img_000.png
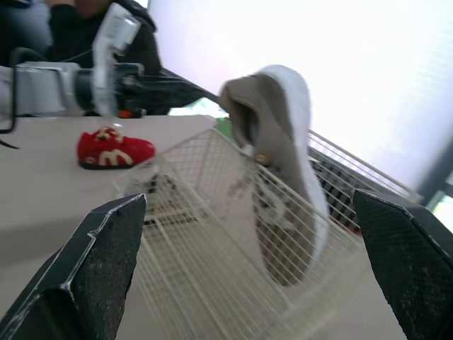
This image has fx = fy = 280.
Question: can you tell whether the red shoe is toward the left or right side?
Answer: left

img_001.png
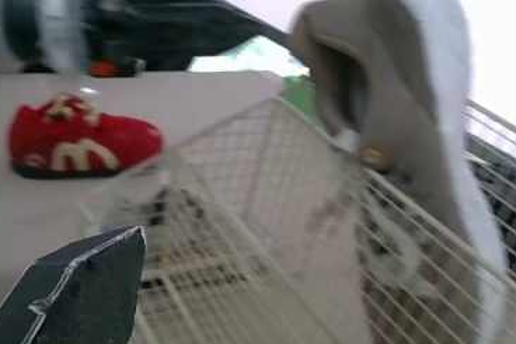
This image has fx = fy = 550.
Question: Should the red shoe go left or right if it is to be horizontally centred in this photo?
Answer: right

